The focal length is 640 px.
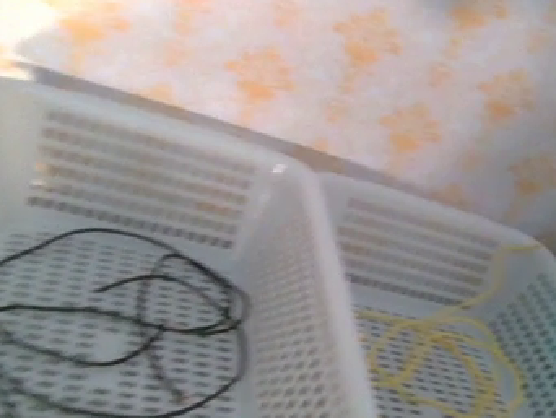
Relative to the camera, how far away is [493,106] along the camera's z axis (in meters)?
0.573

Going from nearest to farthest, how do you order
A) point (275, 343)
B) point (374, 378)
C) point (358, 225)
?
point (275, 343) → point (374, 378) → point (358, 225)

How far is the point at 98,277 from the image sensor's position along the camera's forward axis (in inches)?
19.65

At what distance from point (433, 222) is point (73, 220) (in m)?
0.320

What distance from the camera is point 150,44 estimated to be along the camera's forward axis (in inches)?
21.04

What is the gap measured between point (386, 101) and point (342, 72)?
48mm

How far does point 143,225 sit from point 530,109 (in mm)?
363

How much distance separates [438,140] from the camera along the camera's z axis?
588 millimetres

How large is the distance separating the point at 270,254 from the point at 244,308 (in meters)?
0.049

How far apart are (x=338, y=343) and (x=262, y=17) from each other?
0.283 meters

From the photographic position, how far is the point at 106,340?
1.469 ft

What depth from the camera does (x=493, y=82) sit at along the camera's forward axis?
56.1 centimetres

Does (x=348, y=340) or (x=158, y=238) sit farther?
(x=158, y=238)

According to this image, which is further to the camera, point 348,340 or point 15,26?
point 15,26

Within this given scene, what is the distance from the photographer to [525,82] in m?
0.562

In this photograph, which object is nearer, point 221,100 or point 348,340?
point 348,340

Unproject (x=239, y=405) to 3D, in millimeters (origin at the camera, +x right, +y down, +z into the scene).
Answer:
(-25, 134, 435)

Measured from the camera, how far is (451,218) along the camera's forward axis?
0.608 m

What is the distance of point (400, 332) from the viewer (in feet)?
1.887

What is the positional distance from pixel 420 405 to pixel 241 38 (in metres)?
0.332

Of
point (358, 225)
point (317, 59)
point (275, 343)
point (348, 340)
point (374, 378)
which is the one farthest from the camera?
point (358, 225)

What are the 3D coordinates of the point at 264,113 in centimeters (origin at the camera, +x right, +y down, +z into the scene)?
(-1.0, -8.3, 56.7)

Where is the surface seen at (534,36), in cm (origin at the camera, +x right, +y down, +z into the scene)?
(22.4, -15.1, 54.1)
